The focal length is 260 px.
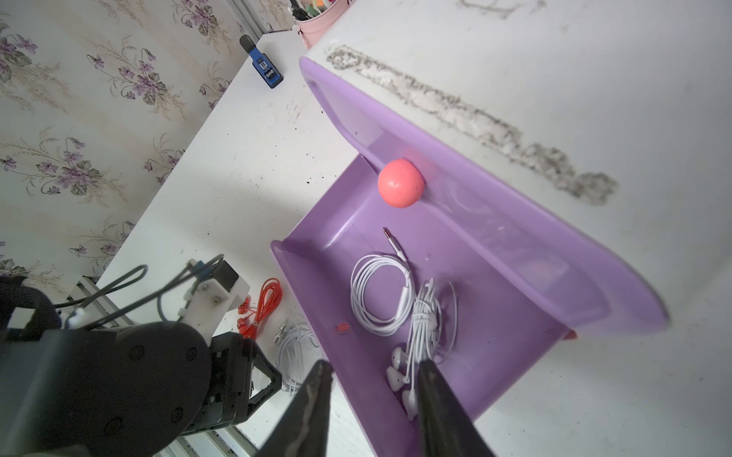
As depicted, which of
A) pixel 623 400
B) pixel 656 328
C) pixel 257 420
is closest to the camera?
pixel 656 328

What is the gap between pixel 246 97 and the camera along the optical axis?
2.010 ft

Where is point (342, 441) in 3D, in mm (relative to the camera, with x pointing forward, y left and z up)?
(264, 26, -206)

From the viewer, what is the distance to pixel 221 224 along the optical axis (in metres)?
0.465

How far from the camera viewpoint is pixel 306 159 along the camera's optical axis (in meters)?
0.453

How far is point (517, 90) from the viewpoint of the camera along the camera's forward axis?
0.084 meters

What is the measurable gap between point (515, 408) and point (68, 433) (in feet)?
0.953

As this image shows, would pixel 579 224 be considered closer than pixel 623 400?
Yes

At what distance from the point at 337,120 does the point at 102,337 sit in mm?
162

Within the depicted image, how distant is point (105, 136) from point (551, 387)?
839mm

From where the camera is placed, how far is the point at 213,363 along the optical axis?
0.208 metres

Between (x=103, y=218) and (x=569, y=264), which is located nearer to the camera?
(x=569, y=264)

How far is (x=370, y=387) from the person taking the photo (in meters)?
0.182

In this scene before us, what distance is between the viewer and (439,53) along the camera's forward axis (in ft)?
0.339

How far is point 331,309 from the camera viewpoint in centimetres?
22.5

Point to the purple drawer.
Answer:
(495, 253)

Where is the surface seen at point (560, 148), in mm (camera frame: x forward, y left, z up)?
(72, -54, 21)
